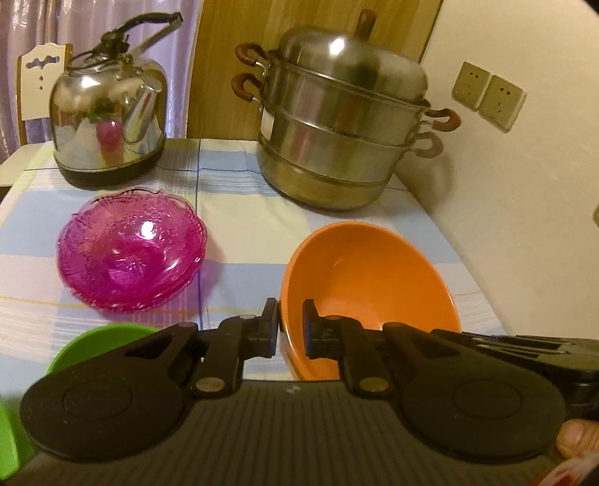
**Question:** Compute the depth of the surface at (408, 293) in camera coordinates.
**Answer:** roughly 21.9 cm

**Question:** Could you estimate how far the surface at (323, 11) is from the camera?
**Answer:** roughly 41.9 cm

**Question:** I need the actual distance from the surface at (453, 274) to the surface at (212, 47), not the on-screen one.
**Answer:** roughly 61.2 cm

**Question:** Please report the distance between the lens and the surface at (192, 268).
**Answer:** roughly 27.7 cm

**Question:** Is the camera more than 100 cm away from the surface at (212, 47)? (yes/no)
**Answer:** no

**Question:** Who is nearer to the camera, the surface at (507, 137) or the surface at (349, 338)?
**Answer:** the surface at (349, 338)

